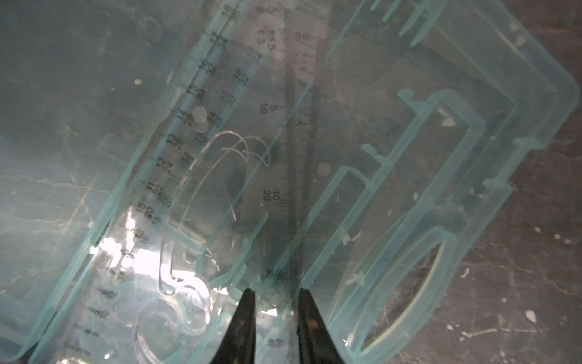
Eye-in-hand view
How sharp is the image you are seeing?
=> Somewhat blurry and hazy, with bright glare
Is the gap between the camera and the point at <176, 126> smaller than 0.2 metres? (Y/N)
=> Y
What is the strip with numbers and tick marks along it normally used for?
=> Measuring lengths
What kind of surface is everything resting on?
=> A dark, marbled stone-like surface
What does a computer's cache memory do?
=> It keeps frequently used data close to the processor so it can be accessed more quickly.
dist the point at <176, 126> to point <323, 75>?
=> My estimate is 0.073 metres.
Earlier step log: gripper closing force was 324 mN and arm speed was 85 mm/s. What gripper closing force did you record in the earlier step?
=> The gripper closing force was 324 mN.
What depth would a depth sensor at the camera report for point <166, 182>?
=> Estimated at 0.098 metres.
